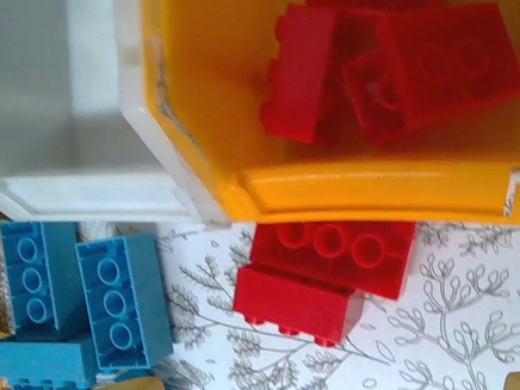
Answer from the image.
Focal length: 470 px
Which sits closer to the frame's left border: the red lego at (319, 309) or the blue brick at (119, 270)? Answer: The blue brick
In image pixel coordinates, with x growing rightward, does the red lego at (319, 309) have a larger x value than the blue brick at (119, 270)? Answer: Yes
